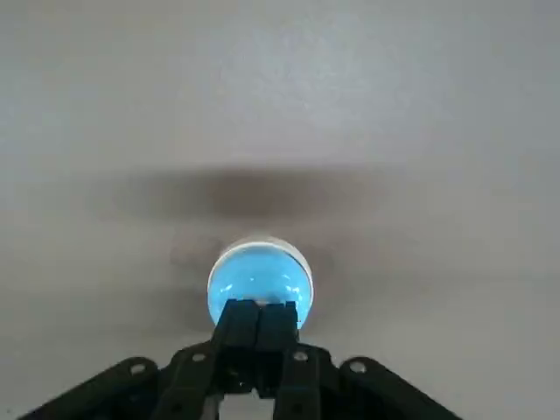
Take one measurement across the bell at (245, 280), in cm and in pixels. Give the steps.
True size ≈ 5.9 cm
Edges: (208, 279), (312, 283)
Size in pixels = √((312 − 208)² + (283 − 279)²) = 104 px
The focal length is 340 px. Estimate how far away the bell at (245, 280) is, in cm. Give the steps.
Depth = focal length × true size / size in pixels = 340 × 5.9 / 104 = 19.3 cm
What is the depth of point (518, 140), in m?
0.19
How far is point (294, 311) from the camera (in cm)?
13.3
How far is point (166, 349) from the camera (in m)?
0.22
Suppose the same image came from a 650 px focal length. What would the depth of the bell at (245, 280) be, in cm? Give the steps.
Depth = focal length × true size / size in pixels = 650 × 5.9 / 104 = 36.9 cm
